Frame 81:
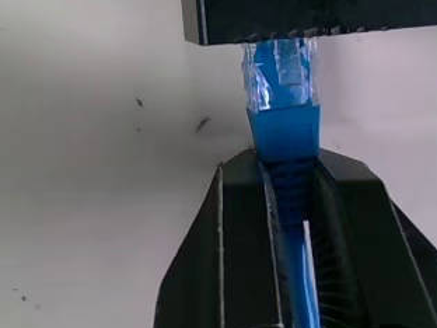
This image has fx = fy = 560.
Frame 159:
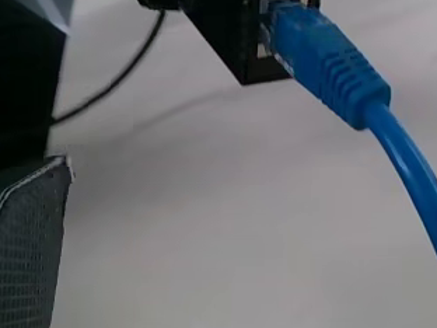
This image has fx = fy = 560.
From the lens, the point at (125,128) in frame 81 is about 99mm away.
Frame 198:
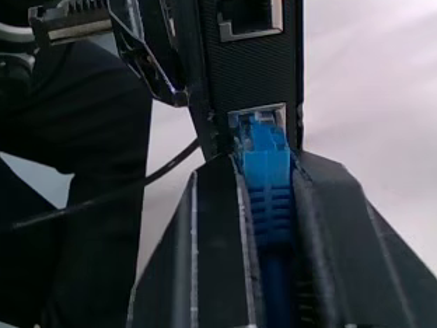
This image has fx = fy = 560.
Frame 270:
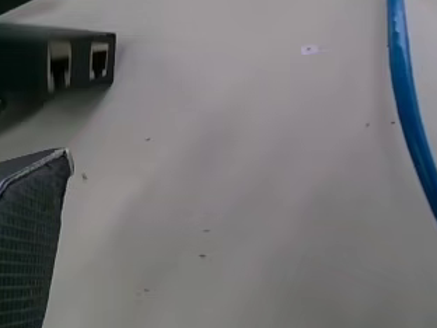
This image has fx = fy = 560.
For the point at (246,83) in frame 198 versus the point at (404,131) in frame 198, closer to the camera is the point at (246,83) in frame 198.
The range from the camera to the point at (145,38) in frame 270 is 206mm.
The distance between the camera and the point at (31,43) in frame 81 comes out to 92mm.
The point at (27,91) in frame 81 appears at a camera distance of 94mm.
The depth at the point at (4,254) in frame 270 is 72mm.
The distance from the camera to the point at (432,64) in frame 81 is 105mm.
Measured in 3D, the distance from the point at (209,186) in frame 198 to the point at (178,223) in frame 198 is 9mm.
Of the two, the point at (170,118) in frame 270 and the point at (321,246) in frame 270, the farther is the point at (170,118) in frame 270.
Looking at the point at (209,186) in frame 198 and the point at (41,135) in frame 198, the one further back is the point at (41,135) in frame 198.
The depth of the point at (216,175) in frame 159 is 287mm.
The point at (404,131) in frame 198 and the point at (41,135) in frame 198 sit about 626mm from each other.
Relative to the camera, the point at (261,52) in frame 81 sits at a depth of 82mm.
